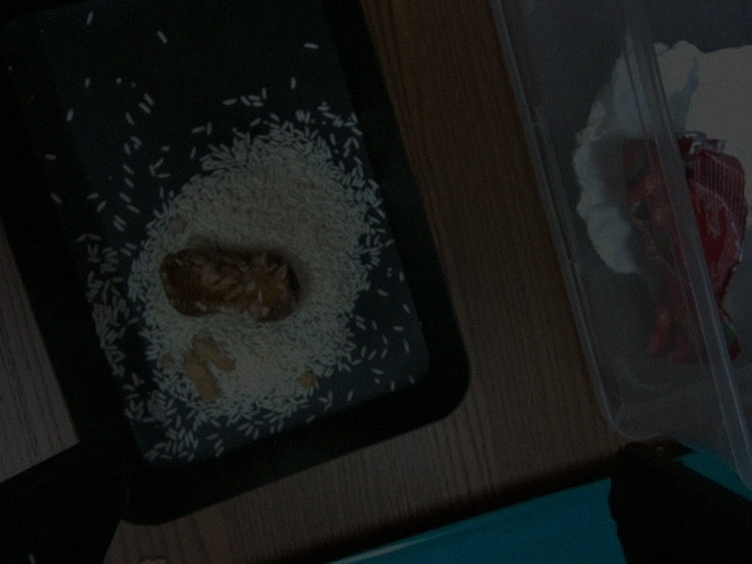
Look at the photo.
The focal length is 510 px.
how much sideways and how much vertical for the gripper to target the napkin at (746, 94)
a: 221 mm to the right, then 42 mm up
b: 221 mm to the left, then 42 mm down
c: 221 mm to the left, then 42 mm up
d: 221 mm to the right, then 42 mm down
a
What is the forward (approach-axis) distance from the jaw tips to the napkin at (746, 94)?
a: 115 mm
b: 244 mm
b
